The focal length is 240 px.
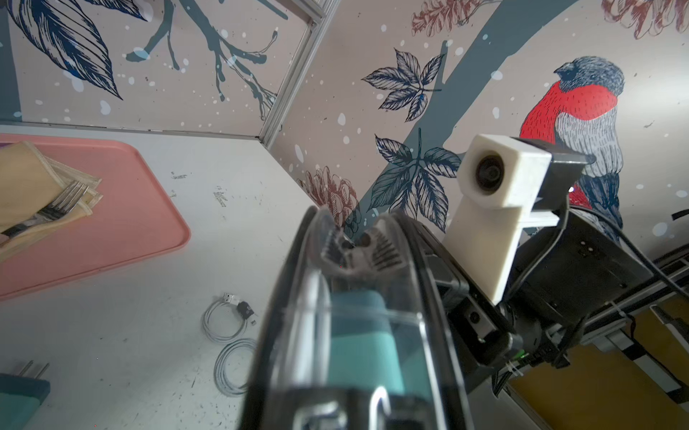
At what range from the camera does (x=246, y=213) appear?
56.9cm

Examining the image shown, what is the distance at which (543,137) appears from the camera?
53.9 cm

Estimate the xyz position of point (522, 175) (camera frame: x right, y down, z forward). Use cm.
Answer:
(8.1, -1.5, 11.0)

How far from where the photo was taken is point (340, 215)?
0.840m

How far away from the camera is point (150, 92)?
0.557 meters

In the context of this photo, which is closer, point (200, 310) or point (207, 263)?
point (200, 310)

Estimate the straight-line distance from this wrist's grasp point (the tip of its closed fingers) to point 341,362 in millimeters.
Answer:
55

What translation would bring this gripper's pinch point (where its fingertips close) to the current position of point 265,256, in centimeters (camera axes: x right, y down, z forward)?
(-16.5, 4.1, 42.0)

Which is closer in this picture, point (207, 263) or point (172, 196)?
point (207, 263)

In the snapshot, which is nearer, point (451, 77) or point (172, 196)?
point (172, 196)

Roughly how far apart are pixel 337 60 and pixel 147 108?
0.517 meters

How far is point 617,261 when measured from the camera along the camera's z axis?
0.150 metres

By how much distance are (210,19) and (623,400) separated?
126.9 cm

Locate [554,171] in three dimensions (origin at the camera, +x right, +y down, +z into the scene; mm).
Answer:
(98, -17, 112)

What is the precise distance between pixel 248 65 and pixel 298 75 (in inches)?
6.56

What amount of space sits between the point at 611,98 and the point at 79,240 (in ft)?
3.100

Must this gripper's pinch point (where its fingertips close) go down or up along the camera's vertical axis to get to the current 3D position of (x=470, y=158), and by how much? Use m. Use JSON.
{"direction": "up", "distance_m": 0.077}

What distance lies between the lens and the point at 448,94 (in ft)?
2.005

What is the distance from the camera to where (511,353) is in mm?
119

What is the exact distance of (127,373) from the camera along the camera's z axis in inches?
10.99

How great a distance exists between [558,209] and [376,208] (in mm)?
635

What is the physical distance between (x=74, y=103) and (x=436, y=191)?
2.697ft

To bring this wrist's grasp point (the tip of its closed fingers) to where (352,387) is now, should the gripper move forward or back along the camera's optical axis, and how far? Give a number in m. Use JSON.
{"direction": "back", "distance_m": 0.052}

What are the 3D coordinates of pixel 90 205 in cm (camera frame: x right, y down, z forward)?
(-38.7, -0.7, 37.0)

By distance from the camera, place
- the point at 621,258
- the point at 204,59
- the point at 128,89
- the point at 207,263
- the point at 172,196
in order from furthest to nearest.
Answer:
the point at 204,59
the point at 128,89
the point at 172,196
the point at 207,263
the point at 621,258

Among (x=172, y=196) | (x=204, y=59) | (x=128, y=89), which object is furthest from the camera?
(x=204, y=59)

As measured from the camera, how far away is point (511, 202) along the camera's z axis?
115 mm
